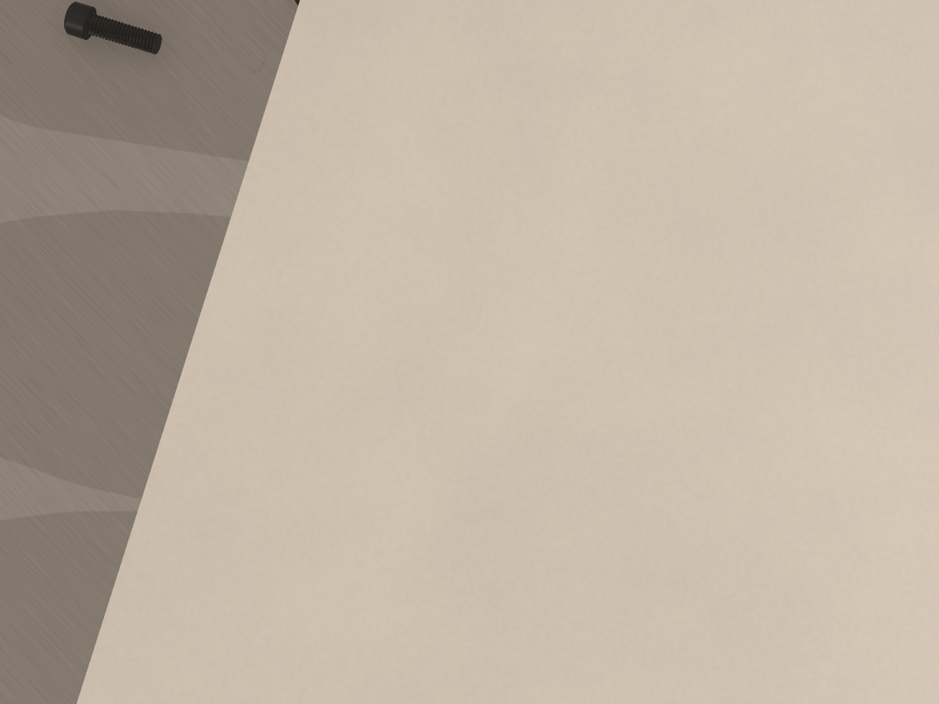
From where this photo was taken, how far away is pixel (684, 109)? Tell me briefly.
From the lens, pixel (684, 109) is about 19.8 cm away.
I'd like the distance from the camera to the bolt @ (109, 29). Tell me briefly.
Relative to the camera, the bolt @ (109, 29) sits at a depth of 36.4 cm.
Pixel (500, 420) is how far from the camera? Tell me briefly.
From the lens, pixel (500, 420) is about 19.5 cm away.
